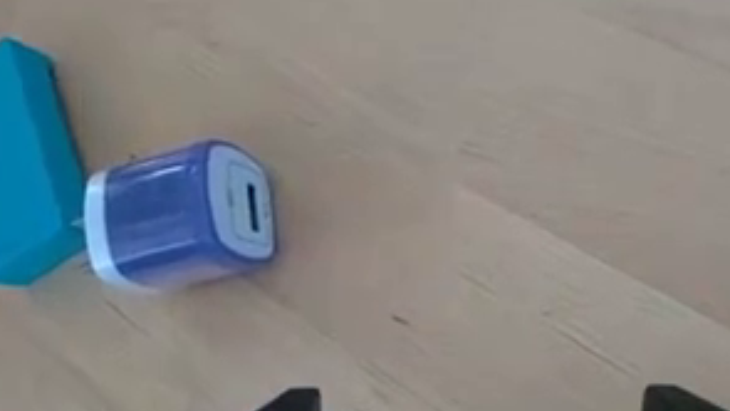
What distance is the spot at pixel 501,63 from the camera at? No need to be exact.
187 mm
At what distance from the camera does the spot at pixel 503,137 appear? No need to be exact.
184 mm
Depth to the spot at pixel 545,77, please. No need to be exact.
182 mm
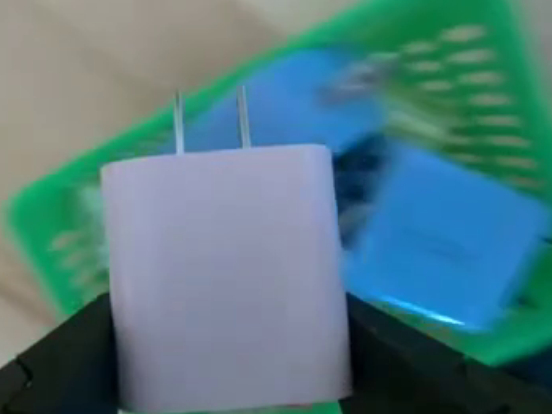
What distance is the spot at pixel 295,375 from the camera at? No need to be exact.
83 mm
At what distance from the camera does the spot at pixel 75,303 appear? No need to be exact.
158 mm
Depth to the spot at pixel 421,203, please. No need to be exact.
153 mm
